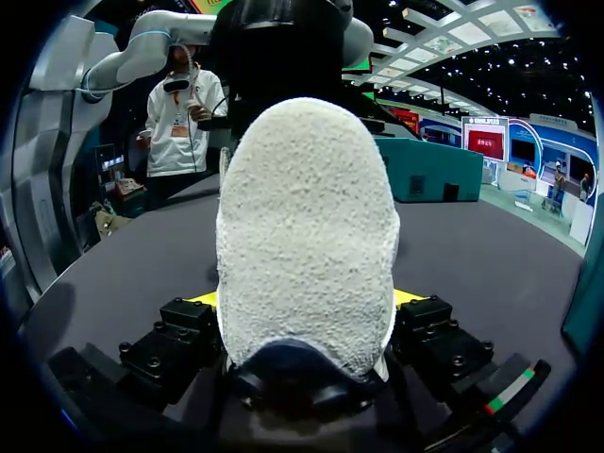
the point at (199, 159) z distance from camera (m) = 0.926
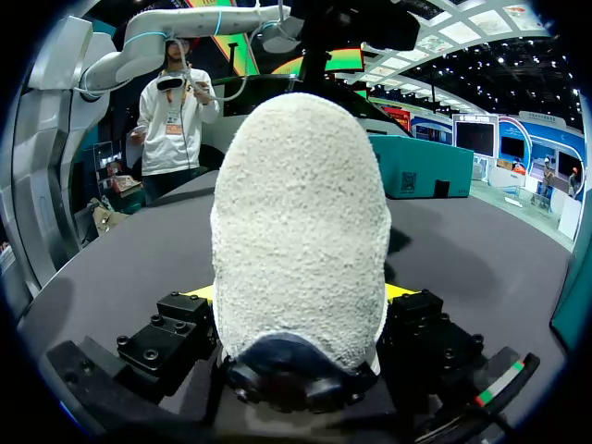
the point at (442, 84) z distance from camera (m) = 4.299
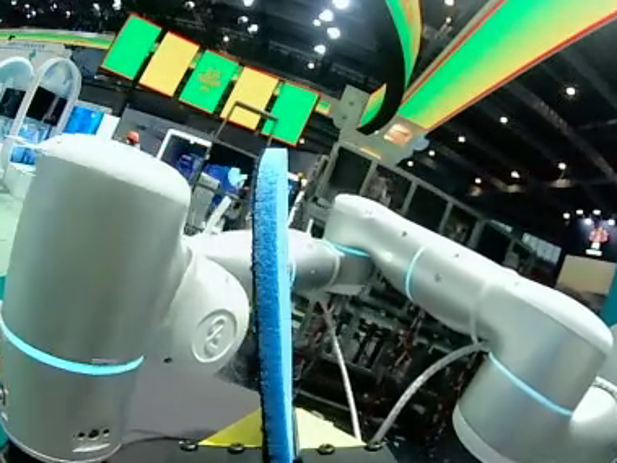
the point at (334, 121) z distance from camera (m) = 6.572
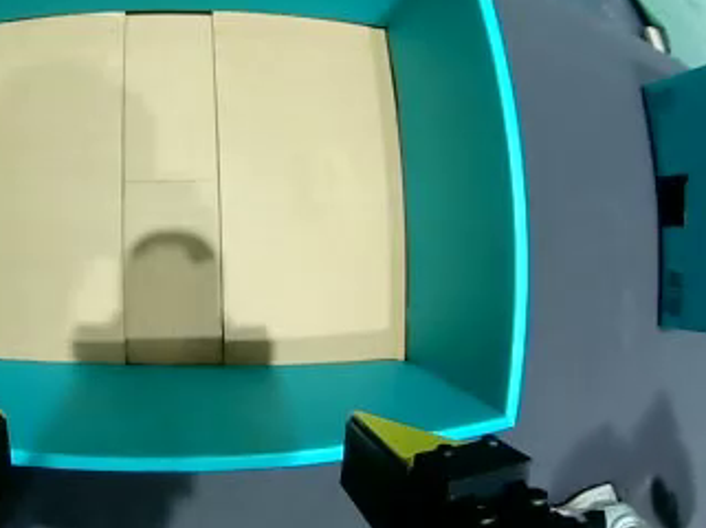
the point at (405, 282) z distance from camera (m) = 0.367
